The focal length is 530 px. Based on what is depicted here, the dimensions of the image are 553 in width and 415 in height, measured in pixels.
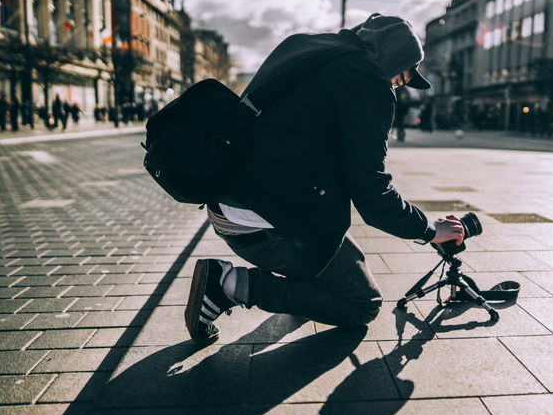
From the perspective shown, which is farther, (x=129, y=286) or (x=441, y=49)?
(x=441, y=49)

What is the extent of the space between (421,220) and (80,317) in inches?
83.8

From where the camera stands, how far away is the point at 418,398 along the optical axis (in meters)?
2.13

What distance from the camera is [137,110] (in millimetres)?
46794

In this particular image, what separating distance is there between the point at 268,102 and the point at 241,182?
0.38 metres

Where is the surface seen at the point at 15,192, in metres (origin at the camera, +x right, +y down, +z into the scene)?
(-4.04, -0.23, 8.70)

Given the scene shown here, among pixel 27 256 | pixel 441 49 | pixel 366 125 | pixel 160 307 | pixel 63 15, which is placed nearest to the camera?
pixel 366 125

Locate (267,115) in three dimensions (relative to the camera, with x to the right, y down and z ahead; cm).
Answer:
(-4, -41, 237)

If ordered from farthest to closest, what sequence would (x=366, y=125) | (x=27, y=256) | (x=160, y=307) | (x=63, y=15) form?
(x=63, y=15)
(x=27, y=256)
(x=160, y=307)
(x=366, y=125)

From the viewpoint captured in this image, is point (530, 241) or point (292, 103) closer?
point (292, 103)

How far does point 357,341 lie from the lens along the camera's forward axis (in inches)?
108

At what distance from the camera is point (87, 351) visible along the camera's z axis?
2.81 metres

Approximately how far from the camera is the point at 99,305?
139 inches

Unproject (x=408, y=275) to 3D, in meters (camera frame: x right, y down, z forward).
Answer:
(1.01, 0.52, 3.98)

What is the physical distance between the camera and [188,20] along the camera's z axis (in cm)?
6228

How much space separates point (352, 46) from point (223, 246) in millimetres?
3127

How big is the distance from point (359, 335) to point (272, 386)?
70cm

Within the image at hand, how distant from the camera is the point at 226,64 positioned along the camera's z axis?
78927 mm

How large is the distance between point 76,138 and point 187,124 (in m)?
24.3

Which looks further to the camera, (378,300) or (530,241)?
(530,241)

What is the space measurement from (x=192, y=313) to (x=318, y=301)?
62 centimetres

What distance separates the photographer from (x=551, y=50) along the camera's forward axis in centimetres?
4271

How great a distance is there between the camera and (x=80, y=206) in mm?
7451
